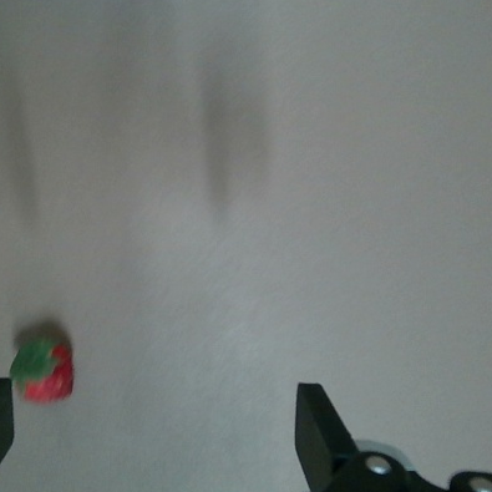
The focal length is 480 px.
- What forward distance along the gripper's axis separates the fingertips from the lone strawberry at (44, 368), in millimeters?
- 73 mm ahead.
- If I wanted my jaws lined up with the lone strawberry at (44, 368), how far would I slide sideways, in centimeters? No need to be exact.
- It comes to 6 cm left.
